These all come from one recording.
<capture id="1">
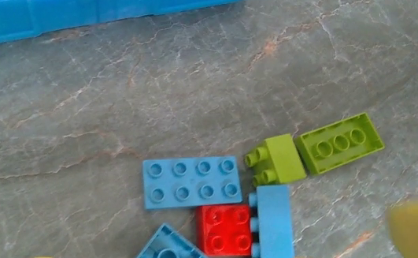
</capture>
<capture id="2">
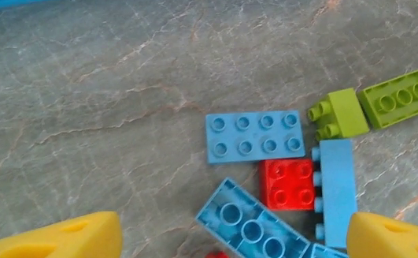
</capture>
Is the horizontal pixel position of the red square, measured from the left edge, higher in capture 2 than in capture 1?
Yes.
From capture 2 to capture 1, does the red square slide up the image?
No.
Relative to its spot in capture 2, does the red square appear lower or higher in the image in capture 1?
Lower.
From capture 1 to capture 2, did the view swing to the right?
No.
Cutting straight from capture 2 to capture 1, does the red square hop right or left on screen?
Left.
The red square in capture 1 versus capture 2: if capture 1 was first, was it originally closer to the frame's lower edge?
Yes.
